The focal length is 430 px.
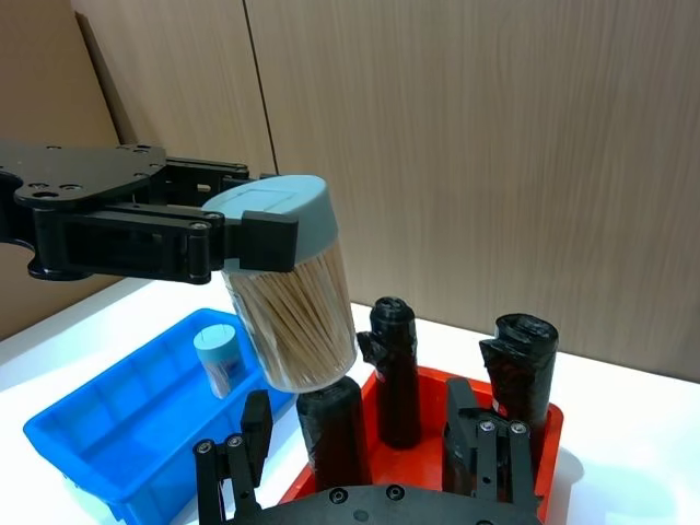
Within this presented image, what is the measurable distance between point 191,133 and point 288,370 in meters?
0.662

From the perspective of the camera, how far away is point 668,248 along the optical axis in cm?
43.1

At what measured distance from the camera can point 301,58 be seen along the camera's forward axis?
0.562 meters

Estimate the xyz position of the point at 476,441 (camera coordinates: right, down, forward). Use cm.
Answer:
(4.0, 5.6, 13.4)

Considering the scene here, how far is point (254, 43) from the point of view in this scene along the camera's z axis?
0.590 m

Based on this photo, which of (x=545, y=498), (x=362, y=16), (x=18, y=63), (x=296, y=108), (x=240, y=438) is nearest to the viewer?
(x=240, y=438)

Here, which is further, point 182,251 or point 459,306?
point 459,306

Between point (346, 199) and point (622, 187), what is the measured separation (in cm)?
34.1

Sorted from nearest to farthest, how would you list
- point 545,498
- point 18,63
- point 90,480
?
point 545,498
point 90,480
point 18,63

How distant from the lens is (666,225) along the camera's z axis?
0.423 meters

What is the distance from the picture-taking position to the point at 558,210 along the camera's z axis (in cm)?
47.3

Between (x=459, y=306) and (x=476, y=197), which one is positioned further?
(x=459, y=306)

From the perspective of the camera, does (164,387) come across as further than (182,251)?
Yes

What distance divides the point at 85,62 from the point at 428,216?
2.232 feet

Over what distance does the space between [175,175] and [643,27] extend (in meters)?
0.409

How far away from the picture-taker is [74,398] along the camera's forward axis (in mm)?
463

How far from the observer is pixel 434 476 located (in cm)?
40.7

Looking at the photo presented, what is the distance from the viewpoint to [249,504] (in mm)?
119

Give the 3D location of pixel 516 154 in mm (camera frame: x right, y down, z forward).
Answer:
(185, -119, 470)

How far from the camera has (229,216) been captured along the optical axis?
5.94 inches

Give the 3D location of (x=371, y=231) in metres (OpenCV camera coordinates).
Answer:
(0.034, -0.046, 0.625)

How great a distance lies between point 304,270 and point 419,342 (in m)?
0.469

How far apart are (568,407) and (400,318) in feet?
0.796
